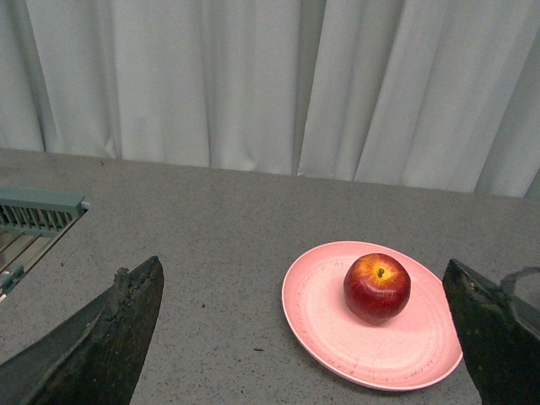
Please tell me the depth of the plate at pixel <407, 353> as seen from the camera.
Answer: Approx. 15.4 inches.
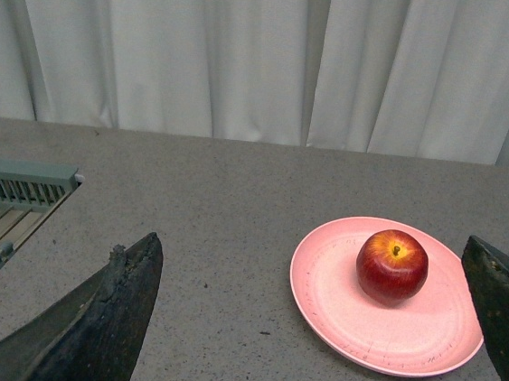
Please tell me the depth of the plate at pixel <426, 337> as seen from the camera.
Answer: Approx. 15.4 inches.
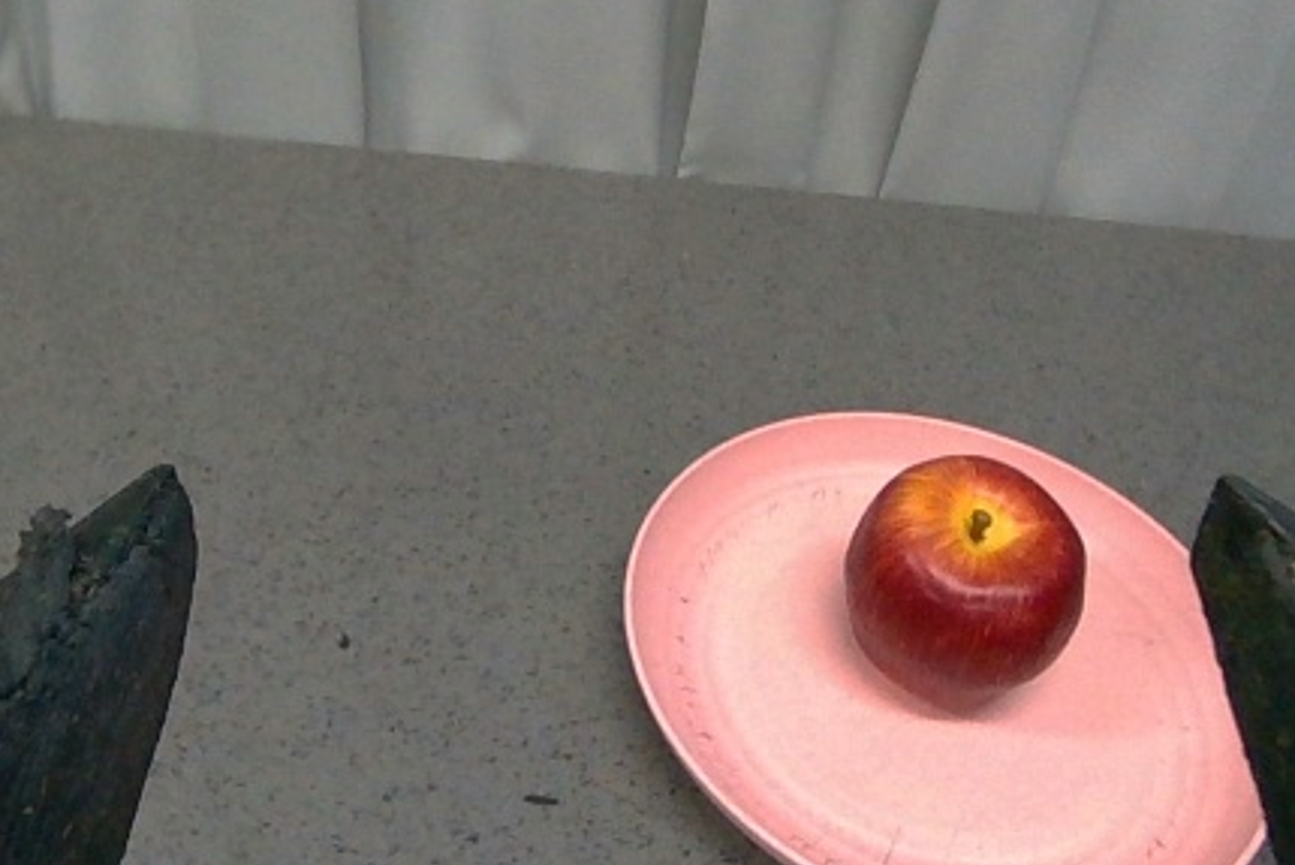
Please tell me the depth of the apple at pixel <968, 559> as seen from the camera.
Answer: Approx. 15.4 inches.
